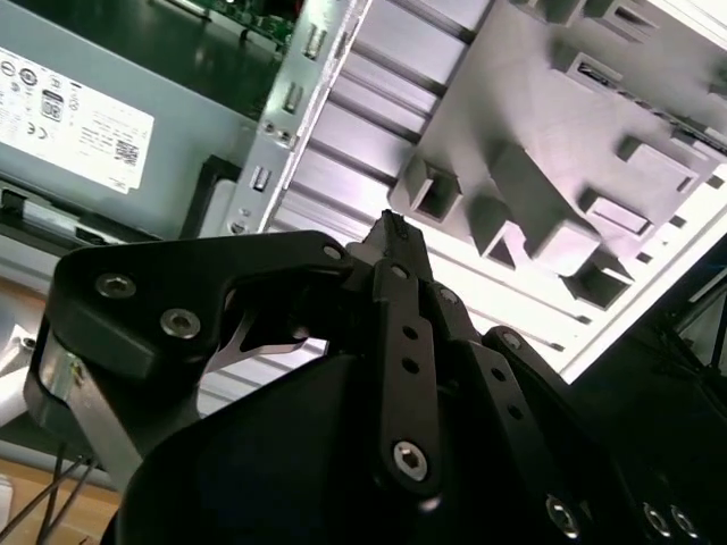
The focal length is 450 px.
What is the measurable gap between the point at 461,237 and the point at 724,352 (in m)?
1.450

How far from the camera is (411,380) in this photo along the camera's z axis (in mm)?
82

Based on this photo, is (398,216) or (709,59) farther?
(709,59)

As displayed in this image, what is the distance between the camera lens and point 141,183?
0.692ft

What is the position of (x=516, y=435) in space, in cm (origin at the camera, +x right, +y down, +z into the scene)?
(2.7, 2.9, 7.9)

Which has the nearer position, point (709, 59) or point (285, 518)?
point (285, 518)

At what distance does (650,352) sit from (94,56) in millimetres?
1542

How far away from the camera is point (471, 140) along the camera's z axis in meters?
0.343

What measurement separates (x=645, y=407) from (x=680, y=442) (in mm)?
292

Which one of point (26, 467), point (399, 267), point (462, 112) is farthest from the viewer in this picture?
point (26, 467)

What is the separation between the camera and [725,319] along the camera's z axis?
1150 millimetres

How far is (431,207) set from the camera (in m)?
0.344

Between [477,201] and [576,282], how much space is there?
0.120 metres

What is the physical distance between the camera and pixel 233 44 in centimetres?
30.3

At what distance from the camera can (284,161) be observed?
0.620 ft

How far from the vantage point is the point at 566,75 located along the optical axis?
0.968 feet

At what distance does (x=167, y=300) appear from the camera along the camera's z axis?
0.262 feet

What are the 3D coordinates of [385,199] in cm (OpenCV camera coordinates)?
(2.0, -5.8, 37.8)

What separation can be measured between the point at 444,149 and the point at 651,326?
1308 mm

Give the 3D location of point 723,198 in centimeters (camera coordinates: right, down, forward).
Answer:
(29.7, -5.8, 36.6)

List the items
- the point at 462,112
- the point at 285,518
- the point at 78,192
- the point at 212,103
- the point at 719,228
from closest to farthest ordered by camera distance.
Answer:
the point at 285,518 → the point at 212,103 → the point at 78,192 → the point at 462,112 → the point at 719,228

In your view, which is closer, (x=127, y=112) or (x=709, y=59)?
(x=127, y=112)

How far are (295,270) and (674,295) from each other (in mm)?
1514
